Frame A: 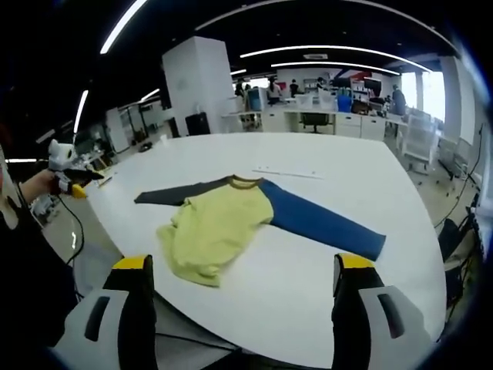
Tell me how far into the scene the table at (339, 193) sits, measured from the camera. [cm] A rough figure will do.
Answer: approximately 47 centimeters
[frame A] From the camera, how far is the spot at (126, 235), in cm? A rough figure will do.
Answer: approximately 45 centimeters
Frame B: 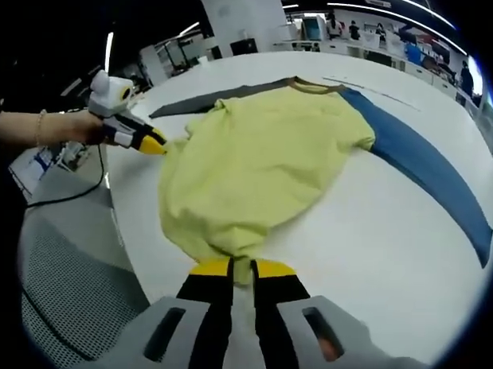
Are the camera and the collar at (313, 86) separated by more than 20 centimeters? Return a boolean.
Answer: true
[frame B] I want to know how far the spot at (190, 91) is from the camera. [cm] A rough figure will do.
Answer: approximately 55 centimeters
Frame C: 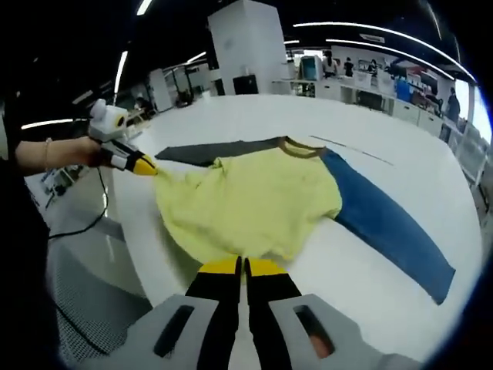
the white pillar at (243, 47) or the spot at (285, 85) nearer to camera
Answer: the white pillar at (243, 47)
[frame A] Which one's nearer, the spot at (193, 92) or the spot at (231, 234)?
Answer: the spot at (231, 234)
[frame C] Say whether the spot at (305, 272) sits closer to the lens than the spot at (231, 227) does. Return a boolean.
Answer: true
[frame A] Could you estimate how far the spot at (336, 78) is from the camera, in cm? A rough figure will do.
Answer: approximately 425 centimeters
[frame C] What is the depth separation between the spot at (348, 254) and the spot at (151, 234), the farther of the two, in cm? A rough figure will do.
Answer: approximately 10 centimeters
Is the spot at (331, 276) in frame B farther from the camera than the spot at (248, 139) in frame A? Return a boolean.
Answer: false
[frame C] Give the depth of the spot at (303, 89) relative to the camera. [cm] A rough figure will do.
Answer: approximately 276 centimeters
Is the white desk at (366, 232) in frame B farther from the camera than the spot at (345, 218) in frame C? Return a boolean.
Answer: false
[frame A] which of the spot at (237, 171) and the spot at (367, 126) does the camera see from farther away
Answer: the spot at (367, 126)
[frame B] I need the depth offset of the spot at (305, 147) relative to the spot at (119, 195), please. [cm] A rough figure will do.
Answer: approximately -6 centimeters
